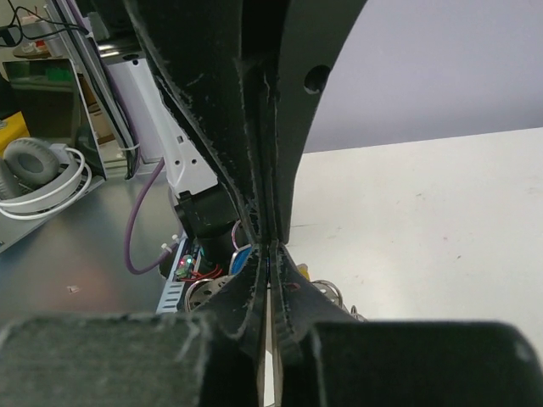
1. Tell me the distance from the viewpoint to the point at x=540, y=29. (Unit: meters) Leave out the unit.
0.596
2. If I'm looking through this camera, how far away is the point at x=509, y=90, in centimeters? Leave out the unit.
66.5
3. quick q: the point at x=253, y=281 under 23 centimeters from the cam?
yes
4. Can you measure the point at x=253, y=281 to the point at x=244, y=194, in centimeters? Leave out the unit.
3.5
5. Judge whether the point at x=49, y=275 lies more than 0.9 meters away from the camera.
no
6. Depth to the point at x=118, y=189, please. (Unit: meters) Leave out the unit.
0.741
